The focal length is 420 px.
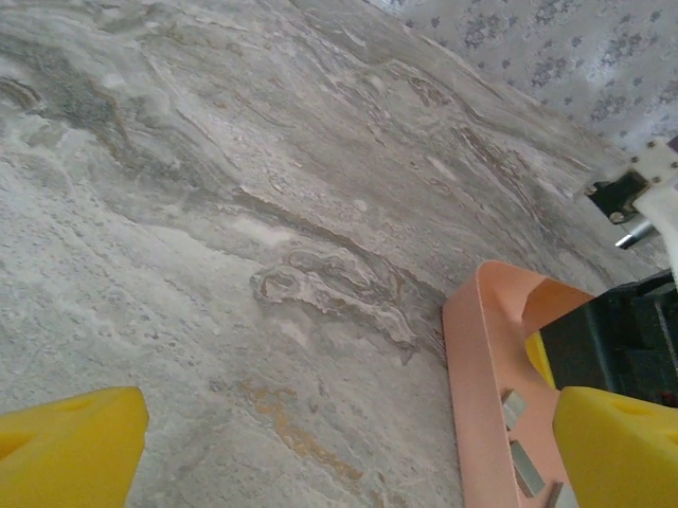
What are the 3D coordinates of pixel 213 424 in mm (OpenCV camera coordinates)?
(-57, 74, 179)

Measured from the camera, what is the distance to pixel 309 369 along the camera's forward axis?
213mm

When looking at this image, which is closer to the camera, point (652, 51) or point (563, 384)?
point (563, 384)

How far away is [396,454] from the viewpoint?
0.686 ft

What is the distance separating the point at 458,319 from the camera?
251 mm

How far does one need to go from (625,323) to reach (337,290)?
15.1 cm

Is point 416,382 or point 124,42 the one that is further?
point 124,42

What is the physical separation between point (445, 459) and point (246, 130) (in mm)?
240

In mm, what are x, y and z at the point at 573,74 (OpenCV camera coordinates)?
(315, -248, 565)

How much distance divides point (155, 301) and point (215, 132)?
0.420 feet

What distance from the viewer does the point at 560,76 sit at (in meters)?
0.569

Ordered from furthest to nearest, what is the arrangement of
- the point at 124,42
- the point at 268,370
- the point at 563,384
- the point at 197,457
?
the point at 124,42 > the point at 563,384 > the point at 268,370 > the point at 197,457

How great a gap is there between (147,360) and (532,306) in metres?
0.245

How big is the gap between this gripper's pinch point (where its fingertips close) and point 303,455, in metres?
0.113

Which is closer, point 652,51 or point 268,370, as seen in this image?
point 268,370

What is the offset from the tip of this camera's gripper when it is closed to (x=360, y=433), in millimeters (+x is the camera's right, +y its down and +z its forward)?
(7, 54, 114)

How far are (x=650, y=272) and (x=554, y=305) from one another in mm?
245

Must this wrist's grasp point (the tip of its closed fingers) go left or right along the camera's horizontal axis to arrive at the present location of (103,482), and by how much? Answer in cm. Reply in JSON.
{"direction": "left", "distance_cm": 4.7}

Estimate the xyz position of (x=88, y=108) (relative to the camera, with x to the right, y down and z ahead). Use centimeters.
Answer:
(-14.9, -8.5, 23.9)

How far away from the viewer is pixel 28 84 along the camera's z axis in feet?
0.753

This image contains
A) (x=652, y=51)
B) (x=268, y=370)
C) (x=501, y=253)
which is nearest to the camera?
(x=268, y=370)

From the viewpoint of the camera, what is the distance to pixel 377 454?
20.5 cm

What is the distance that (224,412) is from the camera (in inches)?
7.24

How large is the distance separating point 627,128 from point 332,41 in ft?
1.609

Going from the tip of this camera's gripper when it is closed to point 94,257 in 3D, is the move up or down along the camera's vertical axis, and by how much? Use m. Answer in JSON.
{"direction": "up", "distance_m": 0.034}

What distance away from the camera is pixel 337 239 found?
10.62 inches

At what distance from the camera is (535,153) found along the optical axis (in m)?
0.480
